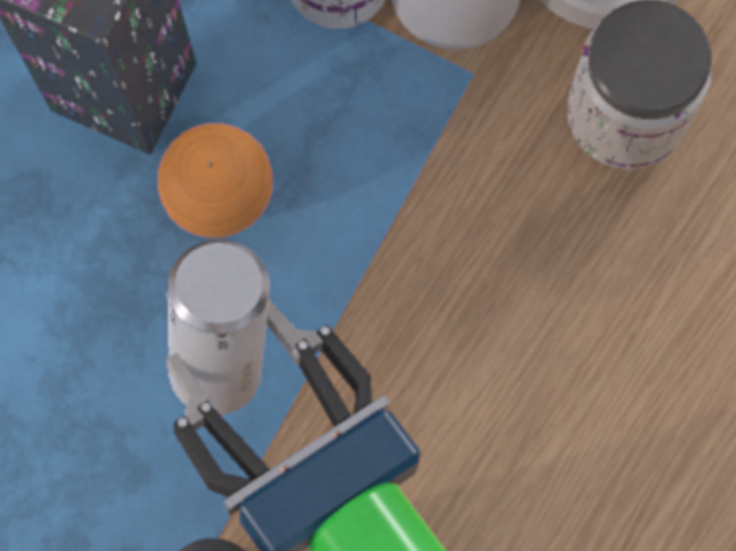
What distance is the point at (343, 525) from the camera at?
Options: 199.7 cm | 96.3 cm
96.3 cm
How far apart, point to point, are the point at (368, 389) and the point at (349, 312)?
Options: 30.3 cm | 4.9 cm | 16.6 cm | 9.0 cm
16.6 cm
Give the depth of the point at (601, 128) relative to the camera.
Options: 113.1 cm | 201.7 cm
113.1 cm
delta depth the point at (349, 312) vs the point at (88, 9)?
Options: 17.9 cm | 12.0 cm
17.9 cm
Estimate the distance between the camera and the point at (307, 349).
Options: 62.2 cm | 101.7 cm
101.7 cm
